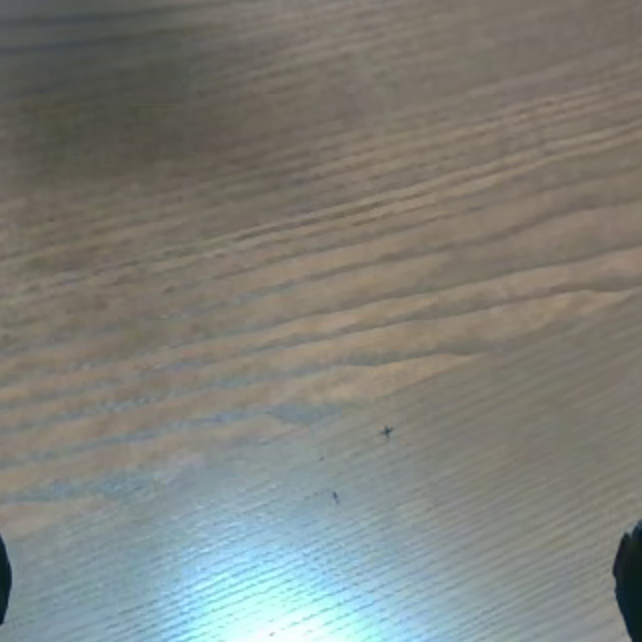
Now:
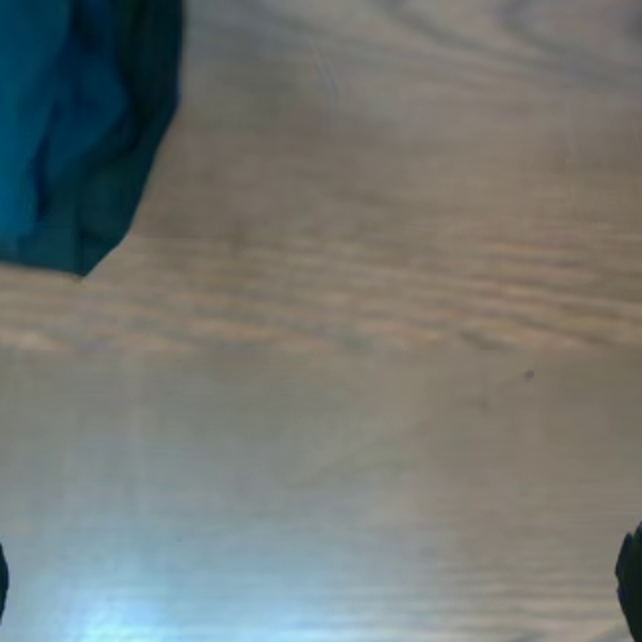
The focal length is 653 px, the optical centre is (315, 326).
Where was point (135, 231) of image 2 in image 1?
out of view
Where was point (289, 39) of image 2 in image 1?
out of view
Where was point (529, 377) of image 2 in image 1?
[387, 434]
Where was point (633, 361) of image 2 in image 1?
[523, 357]
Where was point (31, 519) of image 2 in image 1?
out of view
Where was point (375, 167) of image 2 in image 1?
[72, 210]
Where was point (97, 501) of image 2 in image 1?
out of view
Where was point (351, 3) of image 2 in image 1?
out of view
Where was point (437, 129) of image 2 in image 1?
[151, 120]
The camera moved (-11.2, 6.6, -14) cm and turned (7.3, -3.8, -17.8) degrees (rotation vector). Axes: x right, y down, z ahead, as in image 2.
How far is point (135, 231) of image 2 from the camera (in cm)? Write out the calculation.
Same point in image 1: out of view, so can't triangulate
Estimated depth ≈ 39.9 cm
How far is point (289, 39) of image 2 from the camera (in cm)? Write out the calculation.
Same point in image 1: out of view, so can't triangulate
Estimated depth ≈ 43.7 cm
